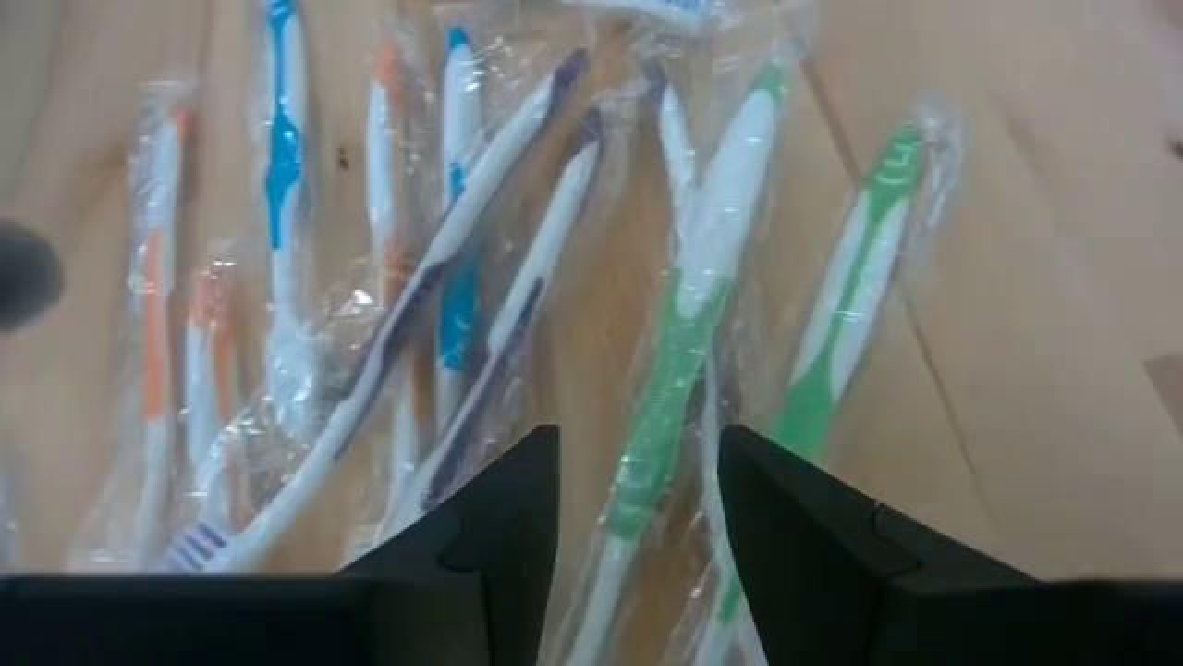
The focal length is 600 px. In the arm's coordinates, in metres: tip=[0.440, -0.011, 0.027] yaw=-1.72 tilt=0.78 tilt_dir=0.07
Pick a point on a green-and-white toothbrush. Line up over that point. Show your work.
Green-and-white toothbrush: at (694, 372)
Where the gripper would land: (669, 474)
Gap right in the image ~ 0.007 m
Gap up in the image ~ 0.022 m
Image right, in the arm's axes = (cos(yaw), sin(yaw)) = (cos(-1.72), sin(-1.72)) = (-0.149, -0.989)
Image up, in the arm's axes = (-sin(yaw), cos(yaw)) = (0.989, -0.149)
Move = gap right * image right + gap up * image up = 0.007 * (-0.149, -0.989) + 0.022 * (0.989, -0.149) = (0.021, -0.010) m
New position = tip + move = (0.440, -0.011) + (0.021, -0.010) = (0.461, -0.021) m
Length of the move = sqrt(0.021**2 + (-0.010)**2) = 0.023 m
Lined up before the move (within 0.02 m)? 0.023 >= 0.02, so no
